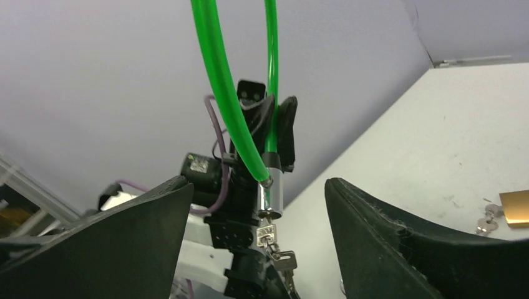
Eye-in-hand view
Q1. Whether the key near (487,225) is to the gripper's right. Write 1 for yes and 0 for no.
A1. 1

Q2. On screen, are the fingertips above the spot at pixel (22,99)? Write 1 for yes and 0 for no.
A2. 0

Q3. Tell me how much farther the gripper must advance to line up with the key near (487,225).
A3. roughly 8.6 centimeters

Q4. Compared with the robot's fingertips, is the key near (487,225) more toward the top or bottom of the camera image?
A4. bottom

